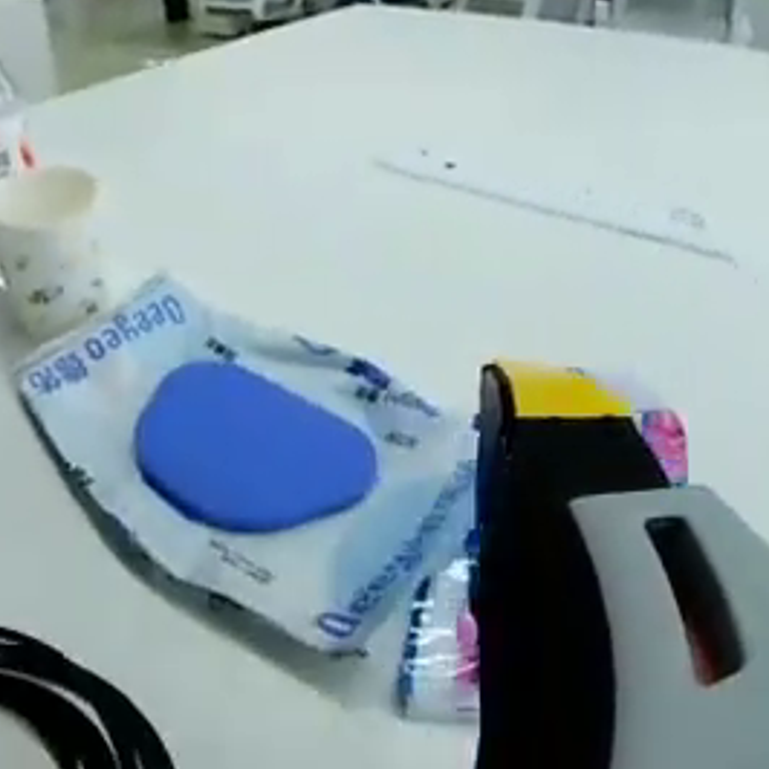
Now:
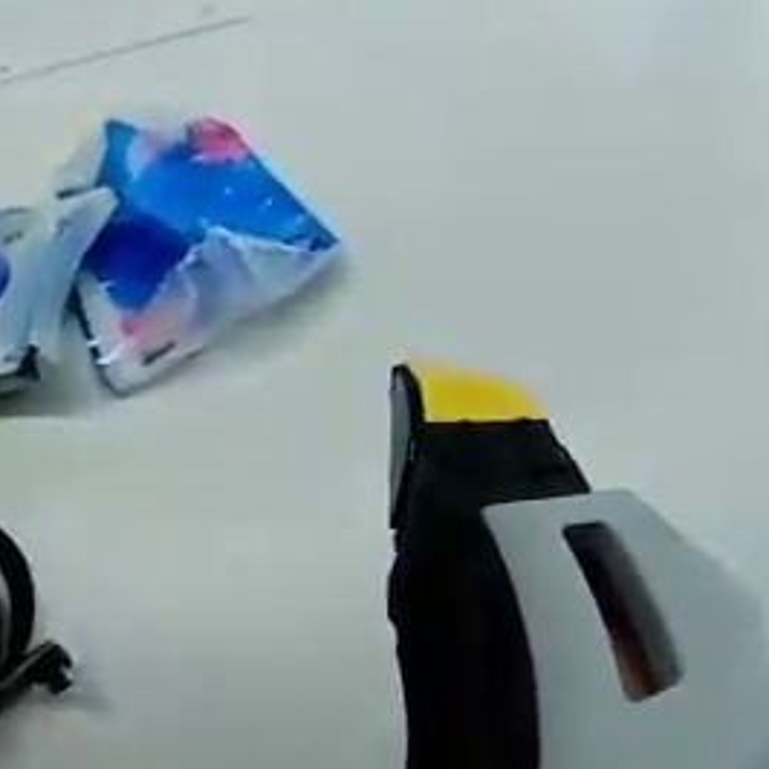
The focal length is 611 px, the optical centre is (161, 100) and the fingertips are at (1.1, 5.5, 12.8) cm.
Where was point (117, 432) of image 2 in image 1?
[370, 753]
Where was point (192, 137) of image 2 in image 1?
[642, 420]
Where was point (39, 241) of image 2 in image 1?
[431, 474]
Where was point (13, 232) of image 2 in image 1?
[402, 433]
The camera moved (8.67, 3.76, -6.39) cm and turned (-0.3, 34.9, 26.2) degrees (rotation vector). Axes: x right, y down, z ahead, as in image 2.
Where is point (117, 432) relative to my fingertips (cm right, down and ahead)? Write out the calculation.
Match in image 1: (370, 753)
Lens distortion: too large to triangulate
Estimated depth ≈ 19.4 cm
Right of the camera ≈ -1.6 cm
Down from the camera ≈ 11.8 cm
Offset = (right, down, depth) - fingertips = (-1.6, 11.8, 19.4) - (1.1, 5.5, 12.8) = (-2.7, 6.3, 6.6) cm
Between the fingers? no
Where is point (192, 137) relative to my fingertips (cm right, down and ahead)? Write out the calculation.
Match in image 1: (642, 420)
Lens distortion: too large to triangulate
Estimated depth ≈ 31.8 cm
Right of the camera = (x - centre x) × depth / focal length = (192 - 161) × 31.8 / 611 = 1.6 cm
Down from the camera = (y - centre y) × depth / focal length = (137 - 100) × 31.8 / 611 = 1.9 cm
Offset = (right, down, depth) - fingertips = (1.6, 1.9, 31.8) - (1.1, 5.5, 12.8) = (0.5, -3.6, 19.0) cm
Between the fingers? no
